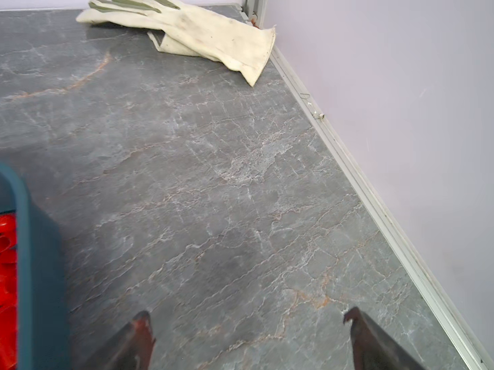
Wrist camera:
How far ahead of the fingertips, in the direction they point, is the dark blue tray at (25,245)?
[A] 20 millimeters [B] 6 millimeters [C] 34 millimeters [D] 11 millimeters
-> [C] 34 millimeters
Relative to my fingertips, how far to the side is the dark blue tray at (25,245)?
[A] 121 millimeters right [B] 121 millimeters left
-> [B] 121 millimeters left
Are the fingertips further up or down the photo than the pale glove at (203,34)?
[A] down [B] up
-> [A] down
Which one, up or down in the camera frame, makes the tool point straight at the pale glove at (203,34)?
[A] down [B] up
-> [B] up
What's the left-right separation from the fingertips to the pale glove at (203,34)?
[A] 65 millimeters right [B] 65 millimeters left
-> [B] 65 millimeters left
